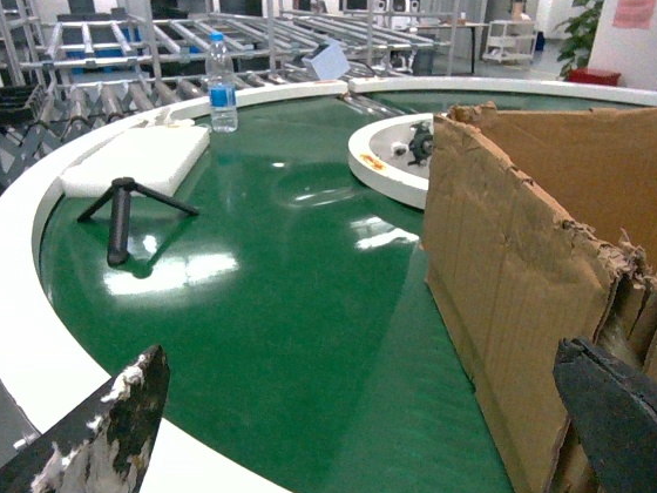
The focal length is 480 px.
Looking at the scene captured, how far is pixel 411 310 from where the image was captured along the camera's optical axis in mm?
500

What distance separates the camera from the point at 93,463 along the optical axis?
0.224 ft

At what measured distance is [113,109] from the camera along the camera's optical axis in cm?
148.2

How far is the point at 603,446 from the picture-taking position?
0.088 meters

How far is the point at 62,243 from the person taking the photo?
632mm

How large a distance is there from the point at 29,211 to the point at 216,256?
265mm

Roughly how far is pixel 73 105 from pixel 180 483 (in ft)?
5.087

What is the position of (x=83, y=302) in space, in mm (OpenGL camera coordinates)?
(-269, -61, -516)

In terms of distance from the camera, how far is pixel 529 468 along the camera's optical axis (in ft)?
0.887

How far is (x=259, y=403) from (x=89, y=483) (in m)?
0.335

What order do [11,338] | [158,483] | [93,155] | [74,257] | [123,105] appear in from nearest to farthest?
[158,483]
[11,338]
[74,257]
[93,155]
[123,105]

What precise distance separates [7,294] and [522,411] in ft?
1.523

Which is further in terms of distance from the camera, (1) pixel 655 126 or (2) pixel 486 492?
(1) pixel 655 126

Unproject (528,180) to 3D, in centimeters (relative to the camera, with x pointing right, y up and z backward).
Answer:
(11.8, 3.9, -28.1)

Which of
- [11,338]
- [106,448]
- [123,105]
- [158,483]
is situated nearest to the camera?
[106,448]

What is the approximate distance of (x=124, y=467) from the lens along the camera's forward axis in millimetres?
77

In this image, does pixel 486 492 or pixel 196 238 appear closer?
pixel 486 492

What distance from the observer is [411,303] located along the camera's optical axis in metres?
0.511

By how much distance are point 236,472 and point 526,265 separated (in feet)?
0.704

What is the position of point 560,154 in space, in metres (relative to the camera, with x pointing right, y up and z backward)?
(0.233, 0.093, -0.476)

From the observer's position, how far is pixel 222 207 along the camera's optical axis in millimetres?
746

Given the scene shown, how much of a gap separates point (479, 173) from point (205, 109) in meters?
1.016

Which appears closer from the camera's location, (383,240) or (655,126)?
(655,126)
